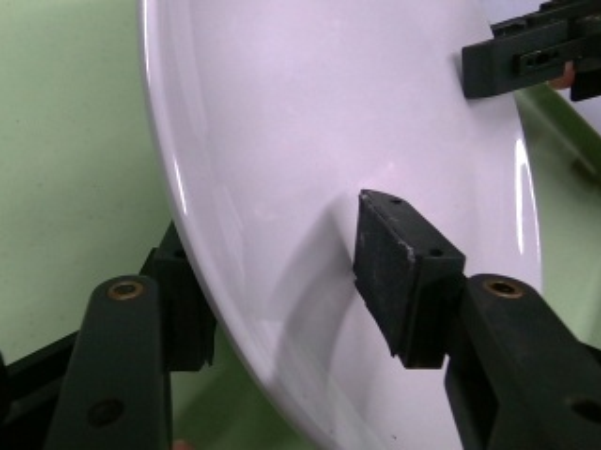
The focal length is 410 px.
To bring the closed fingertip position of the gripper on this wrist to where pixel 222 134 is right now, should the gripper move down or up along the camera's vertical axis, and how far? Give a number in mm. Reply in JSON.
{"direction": "up", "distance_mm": 22}

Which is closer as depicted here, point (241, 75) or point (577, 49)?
point (241, 75)

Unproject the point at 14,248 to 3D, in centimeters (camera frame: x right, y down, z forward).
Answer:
(-7.7, 0.6, 10.3)

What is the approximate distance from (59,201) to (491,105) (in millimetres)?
194

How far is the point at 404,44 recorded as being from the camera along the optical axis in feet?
0.570

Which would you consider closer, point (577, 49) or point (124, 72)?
point (124, 72)

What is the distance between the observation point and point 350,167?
129 millimetres

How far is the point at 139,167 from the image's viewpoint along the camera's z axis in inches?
5.15

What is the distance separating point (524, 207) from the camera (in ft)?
0.666

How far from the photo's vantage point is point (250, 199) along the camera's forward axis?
9.1cm

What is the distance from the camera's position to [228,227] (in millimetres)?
84

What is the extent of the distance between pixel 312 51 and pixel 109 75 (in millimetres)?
74

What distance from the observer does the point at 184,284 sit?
0.077m

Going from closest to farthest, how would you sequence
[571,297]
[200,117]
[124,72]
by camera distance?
1. [200,117]
2. [124,72]
3. [571,297]

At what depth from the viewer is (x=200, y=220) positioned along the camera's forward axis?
0.068 metres

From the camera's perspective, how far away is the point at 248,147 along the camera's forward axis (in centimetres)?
9.4

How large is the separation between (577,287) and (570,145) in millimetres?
113

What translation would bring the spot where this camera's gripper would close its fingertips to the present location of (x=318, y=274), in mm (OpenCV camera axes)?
(5, 10, -10)

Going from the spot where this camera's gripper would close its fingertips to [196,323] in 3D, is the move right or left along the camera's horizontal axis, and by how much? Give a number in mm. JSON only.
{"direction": "left", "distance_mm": 20}

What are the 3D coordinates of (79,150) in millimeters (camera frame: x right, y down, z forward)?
(-70, -24, 123)

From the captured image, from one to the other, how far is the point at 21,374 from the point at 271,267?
51mm

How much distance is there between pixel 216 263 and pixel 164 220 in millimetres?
65

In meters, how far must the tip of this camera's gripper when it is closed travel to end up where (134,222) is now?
0.052

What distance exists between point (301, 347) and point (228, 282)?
0.092 ft

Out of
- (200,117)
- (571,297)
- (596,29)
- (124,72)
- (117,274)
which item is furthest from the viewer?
(571,297)

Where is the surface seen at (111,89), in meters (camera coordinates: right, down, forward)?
(-0.067, -0.048, 0.138)
